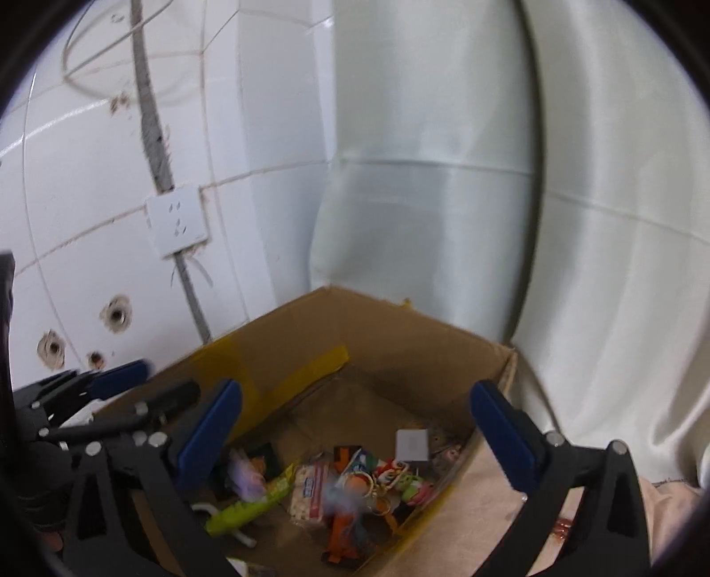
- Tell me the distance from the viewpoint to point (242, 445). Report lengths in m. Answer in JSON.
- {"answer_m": 0.302}
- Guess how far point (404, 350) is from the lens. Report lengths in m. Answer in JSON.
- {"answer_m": 0.299}
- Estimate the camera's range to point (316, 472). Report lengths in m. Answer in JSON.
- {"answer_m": 0.240}
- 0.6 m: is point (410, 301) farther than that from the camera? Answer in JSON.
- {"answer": false}
